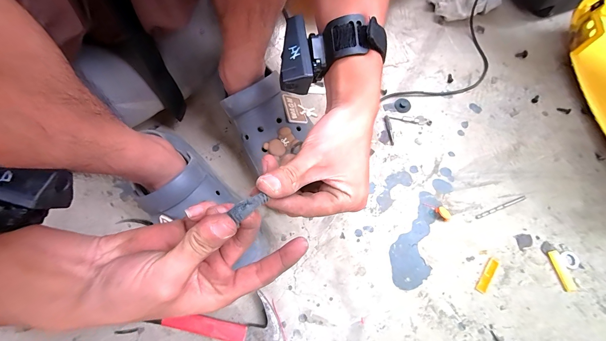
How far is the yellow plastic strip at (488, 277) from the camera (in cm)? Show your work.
Opposite edges: (496, 258), (479, 292)
Actual size ≈ 4.9 cm
Apparent size = √((496 − 479)² + (292 − 258)²) = 38 px
Focal length ≈ 280 px
Depth = focal length × actual size / apparent size = 280 × 4.9 / 38 = 36.1 cm
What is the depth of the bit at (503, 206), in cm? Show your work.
Opposite edges: (475, 218), (525, 196)
Actual size ≈ 7.6 cm
Apparent size = √((525 − 475)² + (218 − 196)²) = 55 px
Depth = focal length × actual size / apparent size = 280 × 7.6 / 55 = 38.7 cm
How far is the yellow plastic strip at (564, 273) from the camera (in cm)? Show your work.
Opposite edges: (552, 250), (572, 291)
Actual size ≈ 5.9 cm
Apparent size = √((572 − 552)² + (291 − 250)²) = 46 px
Depth = focal length × actual size / apparent size = 280 × 5.9 / 46 = 35.9 cm
